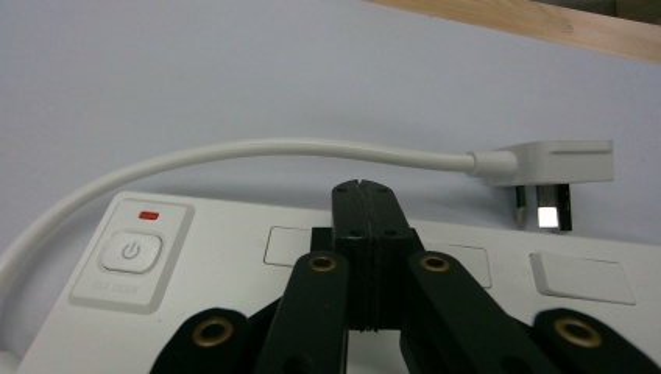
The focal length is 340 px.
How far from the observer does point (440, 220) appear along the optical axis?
5.85 inches

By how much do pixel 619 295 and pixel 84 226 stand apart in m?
0.202

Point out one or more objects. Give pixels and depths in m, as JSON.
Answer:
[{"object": "strip", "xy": [234, 264], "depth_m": 0.110}, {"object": "power button", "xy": [131, 251], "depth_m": 0.112}]

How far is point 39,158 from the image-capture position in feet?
0.549

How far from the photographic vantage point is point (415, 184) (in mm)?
159

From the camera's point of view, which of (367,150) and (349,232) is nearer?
(349,232)

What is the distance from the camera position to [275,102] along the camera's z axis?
0.191m

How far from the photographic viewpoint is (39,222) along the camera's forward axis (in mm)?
132

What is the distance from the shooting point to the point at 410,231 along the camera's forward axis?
0.079 metres

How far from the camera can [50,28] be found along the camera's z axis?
230 mm

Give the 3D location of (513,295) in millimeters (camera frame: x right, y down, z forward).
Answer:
(57, 34, 105)

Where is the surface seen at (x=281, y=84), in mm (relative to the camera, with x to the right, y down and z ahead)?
(-28, -60, 199)

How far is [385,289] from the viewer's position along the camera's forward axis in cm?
7.8

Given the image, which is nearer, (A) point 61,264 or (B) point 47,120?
(A) point 61,264

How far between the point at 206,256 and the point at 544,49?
0.790 feet

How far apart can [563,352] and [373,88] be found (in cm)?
16.9

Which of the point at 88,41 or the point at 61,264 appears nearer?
the point at 61,264
